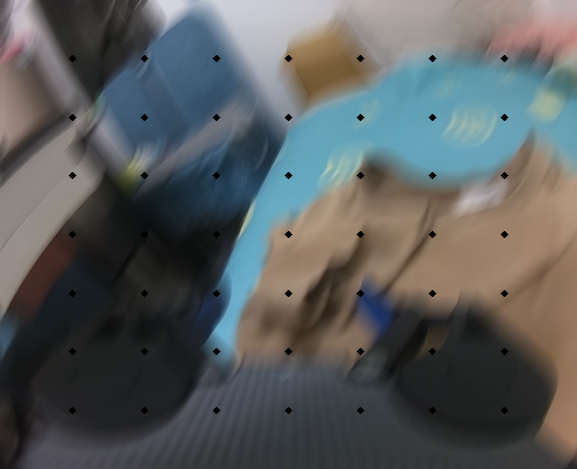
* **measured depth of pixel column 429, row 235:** 18.5 centimetres
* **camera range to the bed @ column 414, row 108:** 41.8 centimetres
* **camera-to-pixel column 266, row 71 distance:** 91.0 centimetres
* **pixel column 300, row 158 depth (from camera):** 46.3 centimetres
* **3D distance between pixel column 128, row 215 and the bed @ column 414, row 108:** 65.2 centimetres
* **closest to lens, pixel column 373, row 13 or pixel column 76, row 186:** pixel column 76, row 186
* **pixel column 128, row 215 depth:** 55.0 centimetres
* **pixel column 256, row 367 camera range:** 5.6 centimetres
